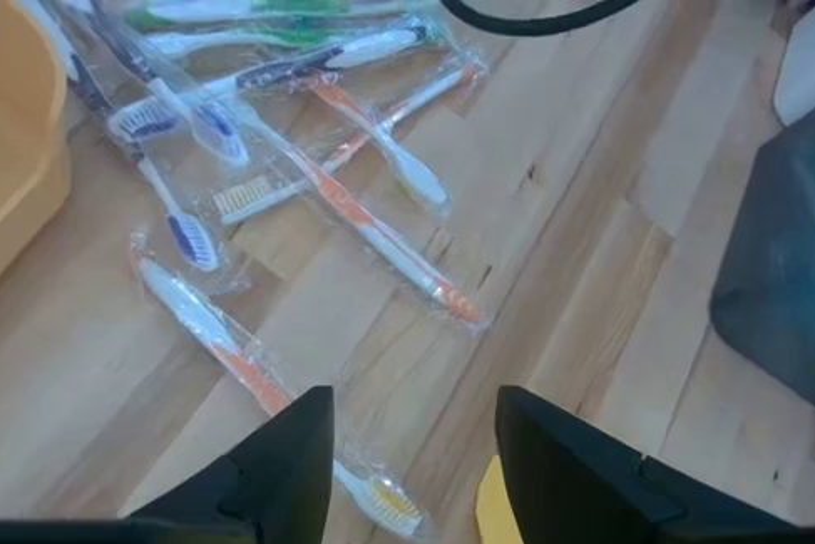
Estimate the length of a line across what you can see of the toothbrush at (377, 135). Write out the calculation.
Real span ≈ 9.6 cm
Edge pixels: (329, 84), (448, 211)
Span in the image = √((448 − 329)² + (211 − 84)²) = 174 px
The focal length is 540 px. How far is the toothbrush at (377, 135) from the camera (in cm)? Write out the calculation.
Depth = focal length × real span ÷ span in the image = 540 × 9.6 ÷ 174 = 29.8 cm
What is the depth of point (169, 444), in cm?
23.7
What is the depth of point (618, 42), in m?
0.381
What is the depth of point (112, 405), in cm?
23.4
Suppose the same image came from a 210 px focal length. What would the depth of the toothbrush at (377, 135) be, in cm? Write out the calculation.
Depth = focal length × real span ÷ span in the image = 210 × 9.6 ÷ 174 = 11.6 cm
